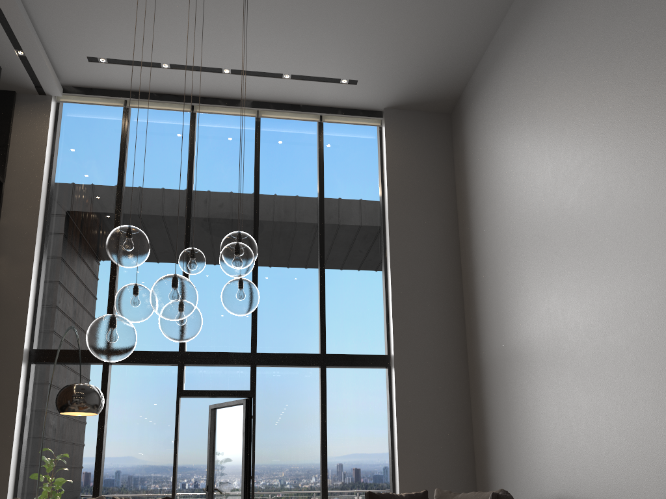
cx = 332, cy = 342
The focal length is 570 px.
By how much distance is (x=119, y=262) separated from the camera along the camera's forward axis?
10.4 feet

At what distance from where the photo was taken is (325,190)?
771 centimetres

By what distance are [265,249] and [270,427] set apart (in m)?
2.30

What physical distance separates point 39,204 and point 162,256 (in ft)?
4.99

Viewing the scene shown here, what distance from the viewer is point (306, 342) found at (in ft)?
23.6

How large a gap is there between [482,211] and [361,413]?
9.36 ft

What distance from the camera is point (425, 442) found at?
269 inches

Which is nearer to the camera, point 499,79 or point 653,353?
point 653,353

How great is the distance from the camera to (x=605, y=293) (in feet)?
14.5

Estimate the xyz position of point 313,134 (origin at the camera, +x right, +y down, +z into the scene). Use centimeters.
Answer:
(-27, -287, 788)

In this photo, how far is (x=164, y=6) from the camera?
608cm

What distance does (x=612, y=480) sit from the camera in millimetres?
4277

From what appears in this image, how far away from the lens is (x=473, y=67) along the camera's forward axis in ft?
23.2

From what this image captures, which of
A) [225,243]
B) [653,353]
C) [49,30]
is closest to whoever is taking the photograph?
[225,243]

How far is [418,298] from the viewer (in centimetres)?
726

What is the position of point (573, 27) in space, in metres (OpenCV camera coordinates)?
(2.08, -2.73, 4.93)

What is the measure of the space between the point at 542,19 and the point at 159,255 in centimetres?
495

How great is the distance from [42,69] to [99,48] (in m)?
0.72

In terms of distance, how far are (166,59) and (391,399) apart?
4.95 m

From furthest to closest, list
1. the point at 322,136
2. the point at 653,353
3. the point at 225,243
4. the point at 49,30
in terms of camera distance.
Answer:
the point at 322,136, the point at 49,30, the point at 653,353, the point at 225,243

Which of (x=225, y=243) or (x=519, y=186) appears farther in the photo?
(x=519, y=186)

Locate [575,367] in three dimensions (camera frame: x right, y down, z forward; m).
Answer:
(2.05, 0.21, 4.79)

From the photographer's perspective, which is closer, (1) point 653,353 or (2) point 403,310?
(1) point 653,353
